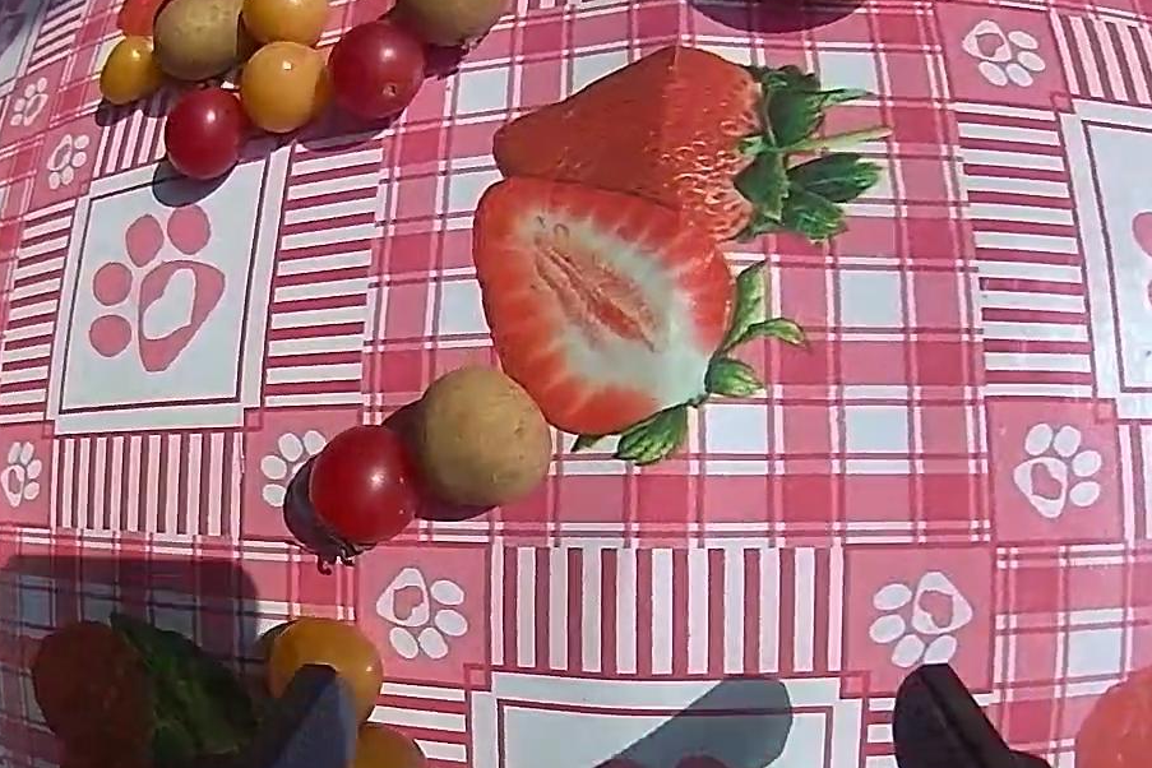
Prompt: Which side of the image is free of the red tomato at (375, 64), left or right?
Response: right

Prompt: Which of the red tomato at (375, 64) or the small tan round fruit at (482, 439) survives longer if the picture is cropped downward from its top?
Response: the small tan round fruit

